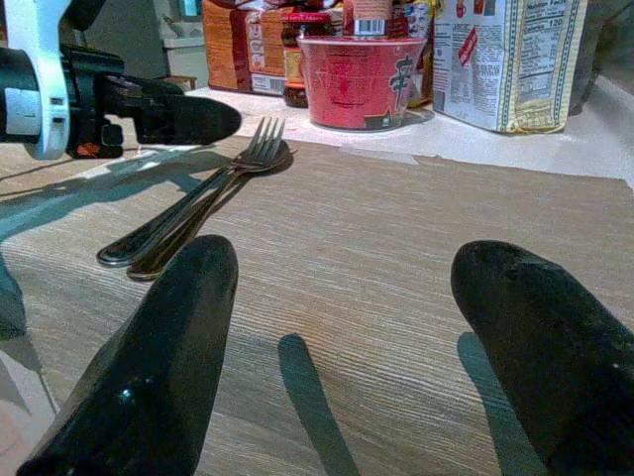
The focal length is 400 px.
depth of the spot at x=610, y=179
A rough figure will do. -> roughly 271 millimeters
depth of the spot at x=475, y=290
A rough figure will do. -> roughly 93 millimeters
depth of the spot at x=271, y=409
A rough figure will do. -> roughly 160 millimeters
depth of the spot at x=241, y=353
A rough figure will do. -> roughly 152 millimeters
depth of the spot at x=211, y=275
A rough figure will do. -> roughly 84 millimeters
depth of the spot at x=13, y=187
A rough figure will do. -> roughly 269 millimeters
